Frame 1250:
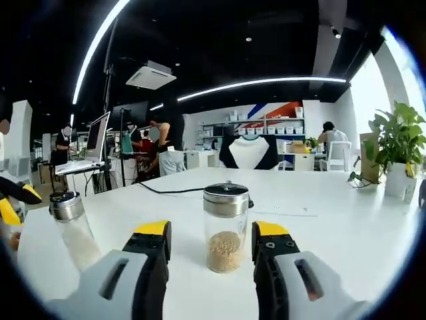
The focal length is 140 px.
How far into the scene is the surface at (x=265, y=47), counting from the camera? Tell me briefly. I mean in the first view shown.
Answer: Roughly 6.7 feet.
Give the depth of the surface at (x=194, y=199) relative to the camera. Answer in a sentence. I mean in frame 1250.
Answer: It's 1.5 feet away.
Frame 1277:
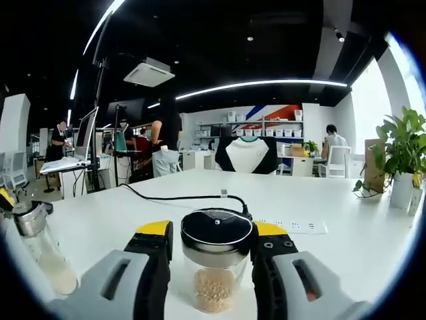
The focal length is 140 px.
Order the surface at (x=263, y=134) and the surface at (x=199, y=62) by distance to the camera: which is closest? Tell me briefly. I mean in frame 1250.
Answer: The surface at (x=263, y=134), by the look of it.
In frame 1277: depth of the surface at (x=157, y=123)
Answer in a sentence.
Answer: It's roughly 4.0 feet from the lens.
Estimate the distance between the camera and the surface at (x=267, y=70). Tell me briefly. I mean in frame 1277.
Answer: Approximately 9.4 feet.
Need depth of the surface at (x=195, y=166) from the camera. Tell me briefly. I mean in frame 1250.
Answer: 11.3 feet or so.
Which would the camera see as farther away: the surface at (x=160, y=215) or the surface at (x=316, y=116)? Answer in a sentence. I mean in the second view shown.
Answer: The surface at (x=316, y=116) lies farther out.
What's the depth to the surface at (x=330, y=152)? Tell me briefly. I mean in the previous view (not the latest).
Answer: 5.2 feet from the camera.
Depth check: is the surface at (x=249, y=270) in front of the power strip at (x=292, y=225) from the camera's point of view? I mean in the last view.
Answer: Yes
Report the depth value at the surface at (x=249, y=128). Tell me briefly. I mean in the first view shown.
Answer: Roughly 16.4 feet from the viewpoint.
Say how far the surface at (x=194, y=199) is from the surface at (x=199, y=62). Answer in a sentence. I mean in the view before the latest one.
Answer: I'd say 11.2 feet.
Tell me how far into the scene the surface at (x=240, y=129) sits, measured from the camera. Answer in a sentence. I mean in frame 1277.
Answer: It's about 16.7 feet away.
